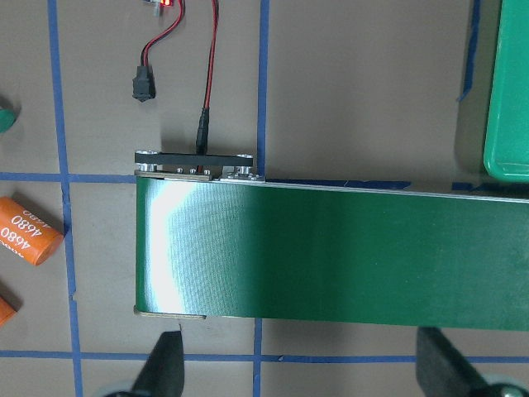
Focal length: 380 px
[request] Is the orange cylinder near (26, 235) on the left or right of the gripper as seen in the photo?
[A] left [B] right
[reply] [A]
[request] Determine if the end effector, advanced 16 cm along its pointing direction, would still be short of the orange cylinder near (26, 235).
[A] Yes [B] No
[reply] [A]
